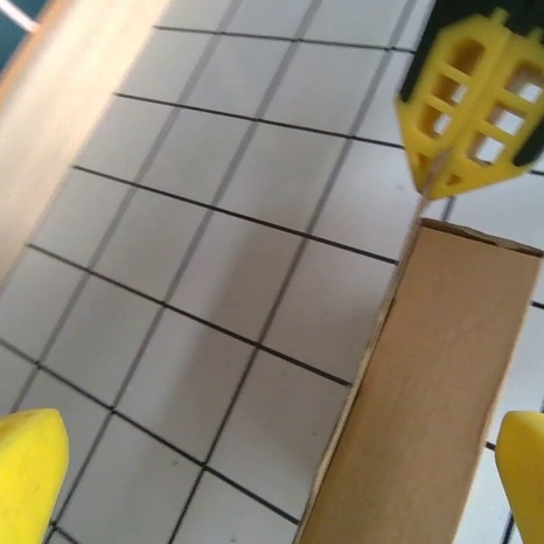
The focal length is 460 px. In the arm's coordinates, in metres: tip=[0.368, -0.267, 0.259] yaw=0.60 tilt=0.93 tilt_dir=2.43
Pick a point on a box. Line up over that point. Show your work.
Box: pixel (395, 476)
Spot straight below the gripper: (360, 452)
Error right in the picture ≈ 0.012 m
Error up in the picture ≈ -0.009 m
Picture right, in the arm's axes = (cos(yaw), sin(yaw)) = (cos(0.60), sin(0.60)) = (0.825, 0.565)
Picture up, in the arm's axes = (-sin(yaw), cos(yaw)) = (-0.565, 0.825)
Move = error right × picture right + error up × picture up = 0.012 × (0.825, 0.565) + (-0.009) × (-0.565, 0.825) = (0.015, -0.001) m
Goal = tip + move = (0.368, -0.267) + (0.015, -0.001) = (0.383, -0.268) m
Distance to move = √(0.015² + (-0.001)²) = 0.015 m
Lined up already (within 0.02 m)? 0.015 < 0.02, so yes
